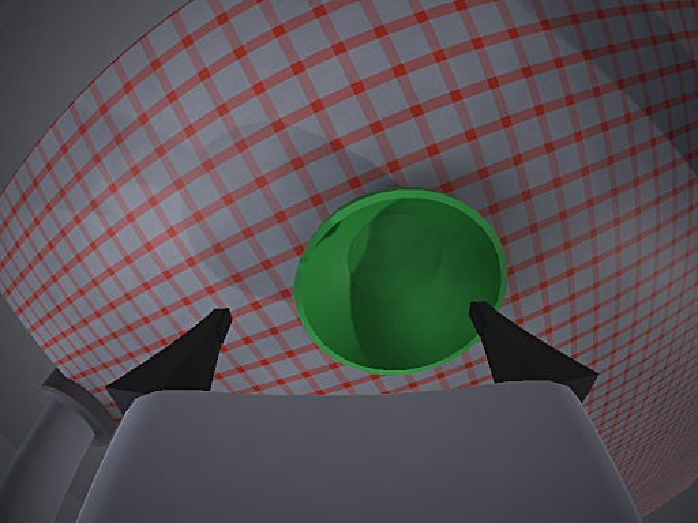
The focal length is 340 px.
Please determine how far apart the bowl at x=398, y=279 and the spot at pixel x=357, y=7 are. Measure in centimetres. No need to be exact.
13 cm
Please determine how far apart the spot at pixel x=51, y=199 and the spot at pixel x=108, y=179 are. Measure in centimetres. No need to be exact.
6 cm
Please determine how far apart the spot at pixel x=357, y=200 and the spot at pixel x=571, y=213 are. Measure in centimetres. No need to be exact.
13 cm
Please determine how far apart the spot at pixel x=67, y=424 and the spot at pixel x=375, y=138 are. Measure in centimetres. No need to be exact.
34 cm
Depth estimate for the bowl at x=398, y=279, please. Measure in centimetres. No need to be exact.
18 cm
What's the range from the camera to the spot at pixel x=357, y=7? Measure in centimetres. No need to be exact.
12 cm
